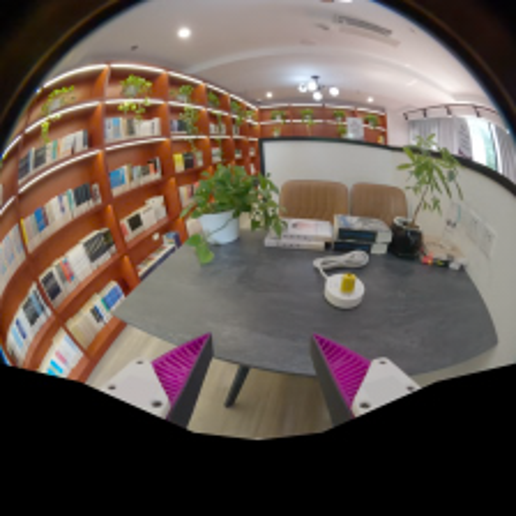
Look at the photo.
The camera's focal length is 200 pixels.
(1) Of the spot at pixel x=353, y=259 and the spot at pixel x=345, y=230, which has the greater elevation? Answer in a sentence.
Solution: The spot at pixel x=345, y=230 is higher.
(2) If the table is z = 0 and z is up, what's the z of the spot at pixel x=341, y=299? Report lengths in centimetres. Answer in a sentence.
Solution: It's 3.0 centimetres up.
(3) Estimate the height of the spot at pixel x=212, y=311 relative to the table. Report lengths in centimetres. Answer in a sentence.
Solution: Its height is 0.0 centimetres.
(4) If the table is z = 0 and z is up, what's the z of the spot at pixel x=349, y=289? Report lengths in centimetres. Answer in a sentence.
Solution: It's 4.5 centimetres up.
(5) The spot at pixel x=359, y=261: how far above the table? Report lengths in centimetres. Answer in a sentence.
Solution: Its height is 3.2 centimetres.
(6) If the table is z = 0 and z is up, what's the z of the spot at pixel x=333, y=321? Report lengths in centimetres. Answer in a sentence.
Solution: Its height is 0.0 centimetres.
